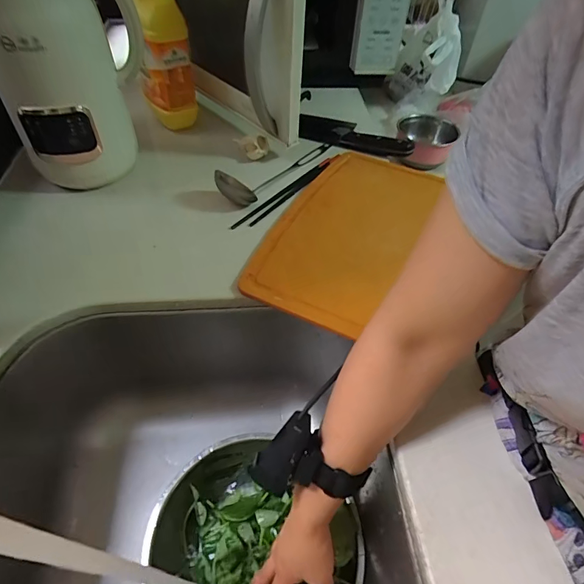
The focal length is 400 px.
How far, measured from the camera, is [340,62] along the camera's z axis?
3.071ft

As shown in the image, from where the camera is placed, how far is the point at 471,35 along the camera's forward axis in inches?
37.03

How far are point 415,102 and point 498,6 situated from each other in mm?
300

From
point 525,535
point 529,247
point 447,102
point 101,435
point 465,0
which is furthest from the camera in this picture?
point 465,0

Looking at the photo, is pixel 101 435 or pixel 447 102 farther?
pixel 447 102

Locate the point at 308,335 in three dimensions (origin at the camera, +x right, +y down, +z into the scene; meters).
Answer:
(0.022, 0.060, 0.556)

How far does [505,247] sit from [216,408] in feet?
1.62

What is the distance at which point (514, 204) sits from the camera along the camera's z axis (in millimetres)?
219

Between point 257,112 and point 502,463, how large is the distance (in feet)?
2.09

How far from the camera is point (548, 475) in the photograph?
323mm

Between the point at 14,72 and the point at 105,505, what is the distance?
1.854 feet

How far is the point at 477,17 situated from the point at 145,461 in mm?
1127

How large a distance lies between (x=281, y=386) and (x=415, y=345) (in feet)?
1.09

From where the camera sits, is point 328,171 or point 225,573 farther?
point 328,171

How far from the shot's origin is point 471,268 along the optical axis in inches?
10.27

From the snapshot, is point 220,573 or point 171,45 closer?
point 220,573

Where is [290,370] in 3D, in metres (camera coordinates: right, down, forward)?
(-0.002, 0.115, 0.597)

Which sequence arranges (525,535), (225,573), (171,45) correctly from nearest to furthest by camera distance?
1. (525,535)
2. (225,573)
3. (171,45)

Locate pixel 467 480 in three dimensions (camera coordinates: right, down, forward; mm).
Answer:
(156, 168, 360)

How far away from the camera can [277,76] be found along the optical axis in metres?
0.61

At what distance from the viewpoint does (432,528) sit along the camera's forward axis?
335 millimetres

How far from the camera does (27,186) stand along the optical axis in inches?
24.44

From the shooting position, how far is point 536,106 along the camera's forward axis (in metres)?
0.19
